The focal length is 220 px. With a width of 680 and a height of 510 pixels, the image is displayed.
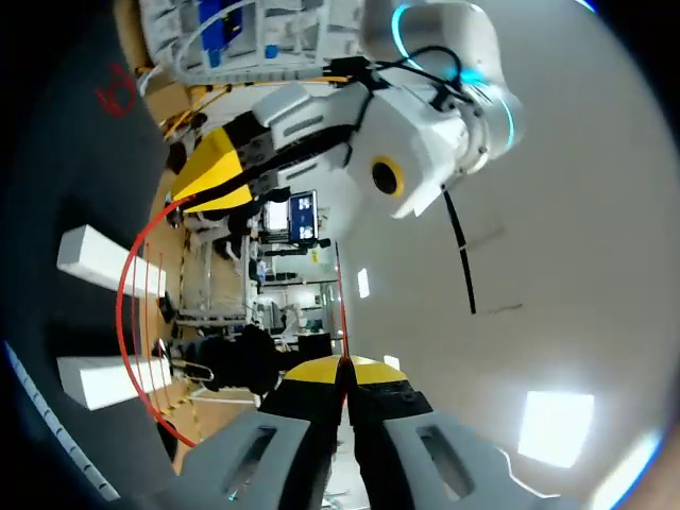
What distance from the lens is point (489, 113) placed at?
132 mm

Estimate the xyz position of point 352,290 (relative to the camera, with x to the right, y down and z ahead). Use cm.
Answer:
(17.1, 81.7, 595.7)

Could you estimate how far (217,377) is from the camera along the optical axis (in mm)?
1166

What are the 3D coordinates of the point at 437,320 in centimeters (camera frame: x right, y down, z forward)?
(101.8, 67.2, 229.1)

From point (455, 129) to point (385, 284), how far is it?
3.77 metres

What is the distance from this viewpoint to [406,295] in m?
3.04

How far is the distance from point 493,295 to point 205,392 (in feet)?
9.72

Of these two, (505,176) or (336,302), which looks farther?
(336,302)

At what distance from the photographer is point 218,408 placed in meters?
1.98

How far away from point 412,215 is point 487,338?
1.77 m

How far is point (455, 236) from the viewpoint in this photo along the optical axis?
195.7cm

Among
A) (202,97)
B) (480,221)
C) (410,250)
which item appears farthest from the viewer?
(410,250)

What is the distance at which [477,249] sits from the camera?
1.66 m

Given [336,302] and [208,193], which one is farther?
[336,302]

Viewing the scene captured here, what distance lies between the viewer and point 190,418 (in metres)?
1.31

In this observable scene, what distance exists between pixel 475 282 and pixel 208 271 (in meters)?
2.67

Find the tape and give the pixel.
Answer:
(120, 299)

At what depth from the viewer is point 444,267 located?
7.101 ft
